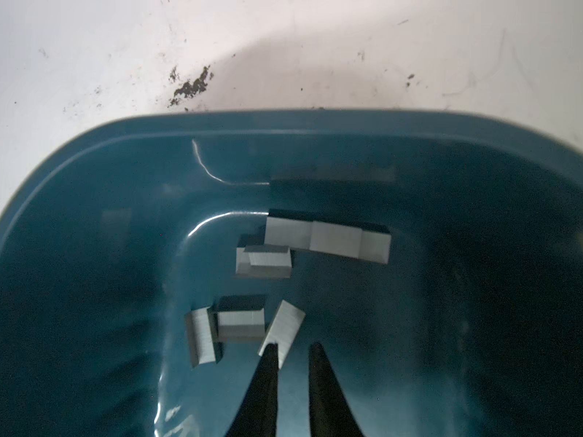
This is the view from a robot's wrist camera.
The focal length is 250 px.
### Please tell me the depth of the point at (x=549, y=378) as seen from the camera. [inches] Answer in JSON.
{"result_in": 2.6}

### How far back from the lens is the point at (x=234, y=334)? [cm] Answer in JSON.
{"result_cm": 11.7}

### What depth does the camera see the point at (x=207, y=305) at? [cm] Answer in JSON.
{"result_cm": 12.1}

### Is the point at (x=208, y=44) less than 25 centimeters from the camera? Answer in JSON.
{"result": true}

